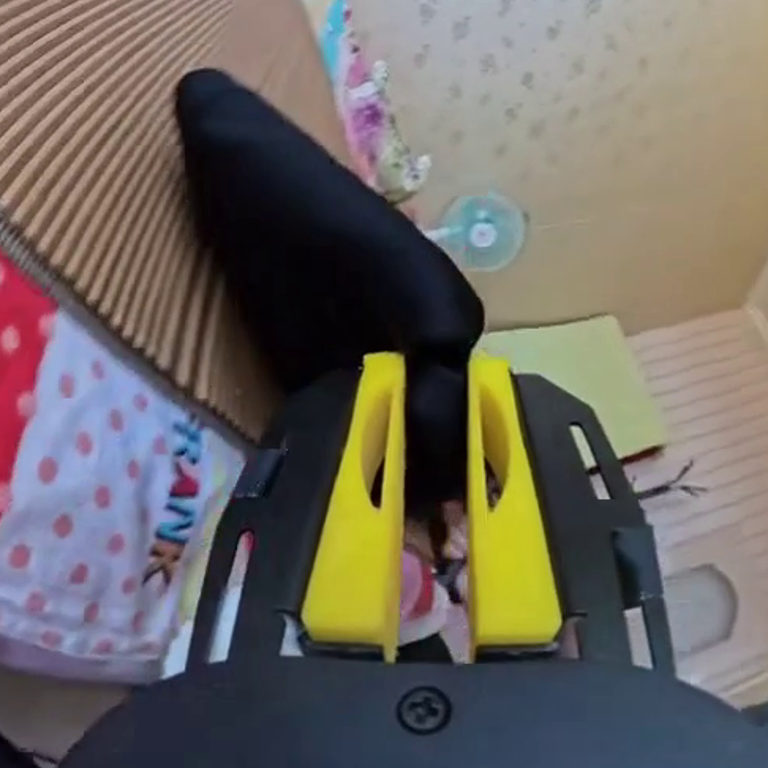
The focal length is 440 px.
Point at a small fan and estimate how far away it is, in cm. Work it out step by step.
Pixel: (482, 234)
Edges: (452, 203), (514, 259)
Apparent size = sqrt((514 - 452)^2 + (259 - 203)^2) = 84 px
True size: about 39.5 cm
Distance from the camera = focal length * true size / apparent size = 440 * 39.5 / 84 = 206.9 cm
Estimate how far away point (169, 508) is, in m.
0.226
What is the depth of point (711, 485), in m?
2.728
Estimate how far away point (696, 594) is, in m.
2.436
